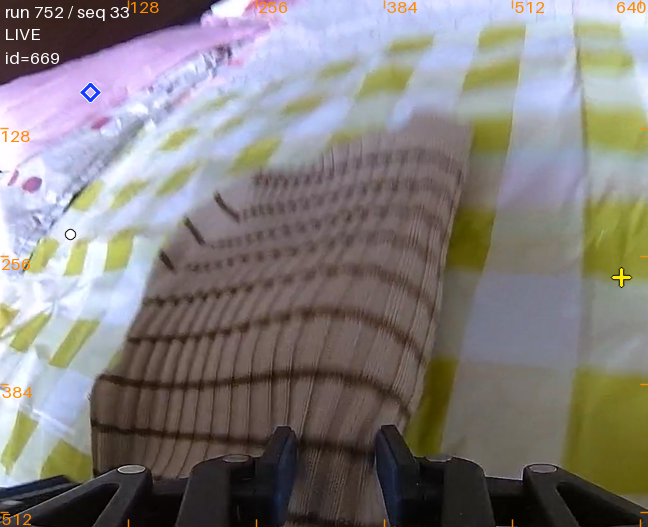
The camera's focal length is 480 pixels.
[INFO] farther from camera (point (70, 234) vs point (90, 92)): point (90, 92)
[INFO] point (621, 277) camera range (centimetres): 21
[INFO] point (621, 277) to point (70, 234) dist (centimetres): 63
